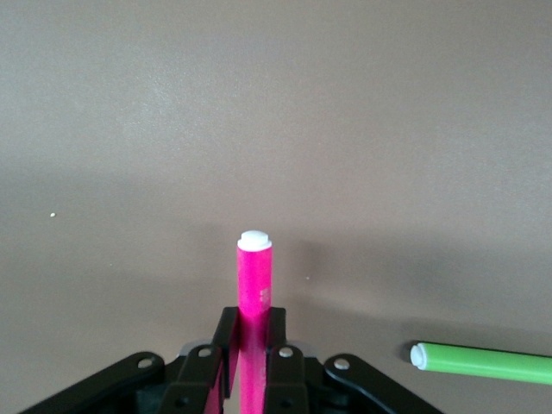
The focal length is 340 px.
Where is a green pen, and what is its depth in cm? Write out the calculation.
Pixel: (482, 361)
Endpoints: (479, 376), (482, 349)
Apparent span = √((482 - 479)² + (376 - 349)²) = 27 px
Physical span ≈ 1.6 cm
Depth = focal length × physical span / apparent span = 340 × 1.6 / 27 = 20.1 cm
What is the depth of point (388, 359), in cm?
20.9
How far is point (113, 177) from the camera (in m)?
0.208
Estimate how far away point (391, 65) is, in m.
0.192
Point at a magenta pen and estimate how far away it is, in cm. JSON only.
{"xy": [254, 293], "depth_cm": 14.7}
